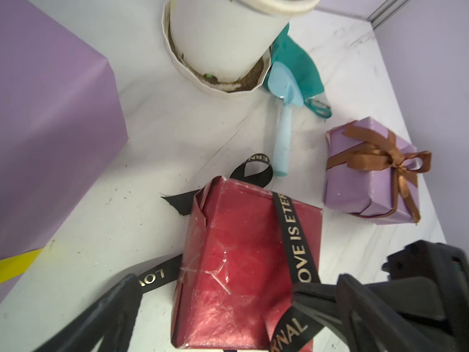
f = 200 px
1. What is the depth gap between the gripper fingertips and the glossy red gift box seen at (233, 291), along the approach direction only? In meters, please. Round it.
0.05
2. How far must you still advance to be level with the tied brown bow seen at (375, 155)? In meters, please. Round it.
0.20
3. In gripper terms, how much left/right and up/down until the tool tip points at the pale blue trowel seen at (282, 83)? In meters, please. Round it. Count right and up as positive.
[+0.07, +0.07]
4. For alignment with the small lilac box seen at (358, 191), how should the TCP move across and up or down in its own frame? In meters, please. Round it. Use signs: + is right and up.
[+0.17, -0.06]
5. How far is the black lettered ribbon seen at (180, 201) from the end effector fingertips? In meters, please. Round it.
0.17
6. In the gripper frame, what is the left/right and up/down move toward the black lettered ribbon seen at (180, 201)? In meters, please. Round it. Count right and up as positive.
[-0.08, -0.05]
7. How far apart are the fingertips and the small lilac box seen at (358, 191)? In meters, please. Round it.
0.26
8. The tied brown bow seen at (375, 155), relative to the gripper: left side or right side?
right
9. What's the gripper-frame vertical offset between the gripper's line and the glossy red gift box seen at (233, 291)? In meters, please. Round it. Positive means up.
-0.08
